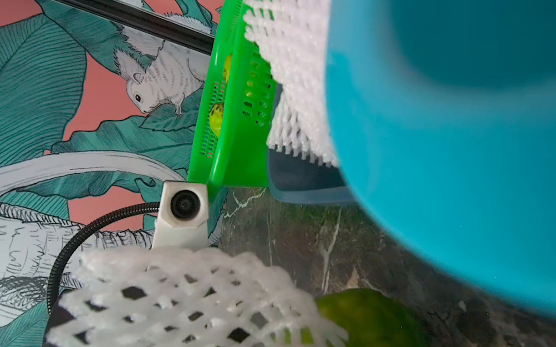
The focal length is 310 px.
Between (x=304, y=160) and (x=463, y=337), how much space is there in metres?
0.117

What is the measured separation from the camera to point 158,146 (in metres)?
0.691

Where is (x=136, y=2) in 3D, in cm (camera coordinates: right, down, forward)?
(-29.0, -32.5, 64.4)

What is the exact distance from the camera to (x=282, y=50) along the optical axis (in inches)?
5.78

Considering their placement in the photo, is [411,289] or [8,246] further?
[8,246]

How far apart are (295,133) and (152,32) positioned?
0.635 meters

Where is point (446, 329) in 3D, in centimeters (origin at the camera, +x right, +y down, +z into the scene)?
(7.4, 6.4, 13.3)

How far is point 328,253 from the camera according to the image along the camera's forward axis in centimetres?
23.8

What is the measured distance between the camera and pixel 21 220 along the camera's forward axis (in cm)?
59.8

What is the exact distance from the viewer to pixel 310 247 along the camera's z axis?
0.873ft

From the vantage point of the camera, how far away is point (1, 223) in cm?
58.7

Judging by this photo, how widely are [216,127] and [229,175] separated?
0.924 ft

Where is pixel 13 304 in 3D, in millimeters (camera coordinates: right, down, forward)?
(-527, 245, 591)

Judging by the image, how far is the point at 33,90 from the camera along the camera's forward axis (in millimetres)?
614

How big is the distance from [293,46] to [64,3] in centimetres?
72.3

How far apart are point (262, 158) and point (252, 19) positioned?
104 millimetres

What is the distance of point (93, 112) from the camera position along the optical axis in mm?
650

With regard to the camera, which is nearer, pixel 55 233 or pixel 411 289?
pixel 411 289

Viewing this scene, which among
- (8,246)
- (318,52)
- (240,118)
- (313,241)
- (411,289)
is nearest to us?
(318,52)

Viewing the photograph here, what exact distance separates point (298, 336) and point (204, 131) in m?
0.501

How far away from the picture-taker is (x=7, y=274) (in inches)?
23.13

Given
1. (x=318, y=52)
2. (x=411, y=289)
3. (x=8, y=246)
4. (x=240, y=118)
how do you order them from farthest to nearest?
(x=8, y=246) → (x=240, y=118) → (x=411, y=289) → (x=318, y=52)

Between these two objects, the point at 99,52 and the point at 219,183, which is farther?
the point at 99,52
